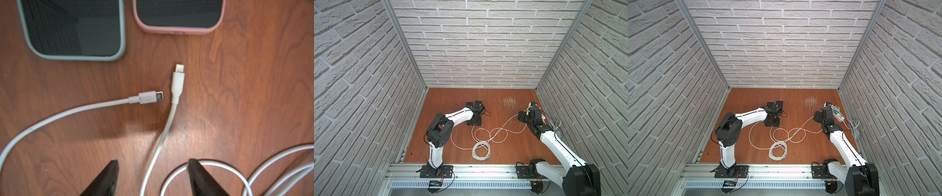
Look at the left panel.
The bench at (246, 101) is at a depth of 120 mm.
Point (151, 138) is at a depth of 122 mm.
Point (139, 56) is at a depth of 102 mm.
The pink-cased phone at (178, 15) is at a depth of 92 mm.
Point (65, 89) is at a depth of 104 mm.
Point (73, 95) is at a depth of 106 mm.
